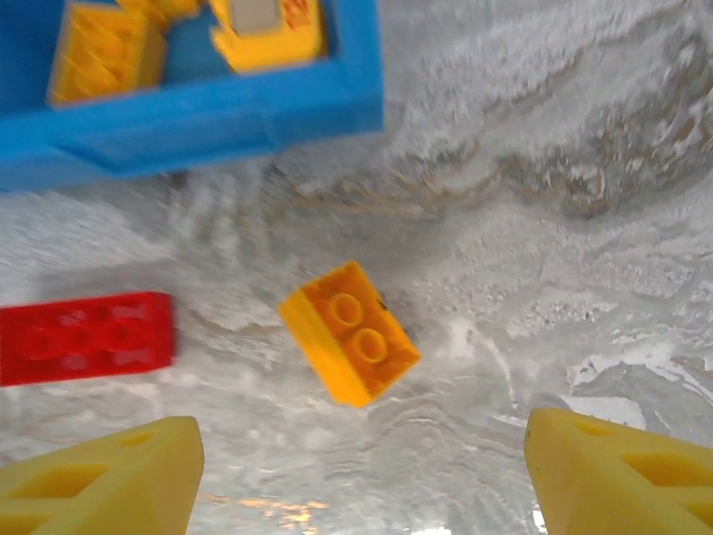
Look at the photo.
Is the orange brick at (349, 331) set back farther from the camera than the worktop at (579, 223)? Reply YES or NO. NO.
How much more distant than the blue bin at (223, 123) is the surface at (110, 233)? The surface at (110, 233) is 0.044 m farther back.
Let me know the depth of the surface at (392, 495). Around 0.180 m.
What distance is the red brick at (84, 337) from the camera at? Maybe 0.170 m.
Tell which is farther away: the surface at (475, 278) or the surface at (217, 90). The surface at (475, 278), by depth.
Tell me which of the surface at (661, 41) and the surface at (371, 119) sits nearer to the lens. the surface at (371, 119)
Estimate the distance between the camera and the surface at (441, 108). Estimated at 0.197 m.
